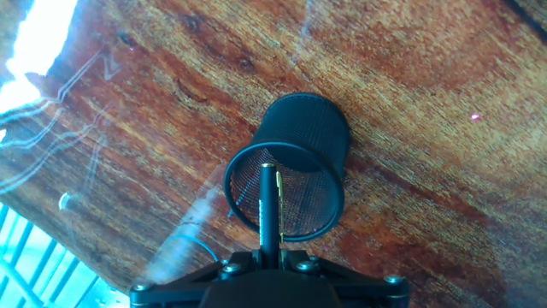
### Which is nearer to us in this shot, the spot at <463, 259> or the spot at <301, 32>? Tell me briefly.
Going with the spot at <301, 32>.

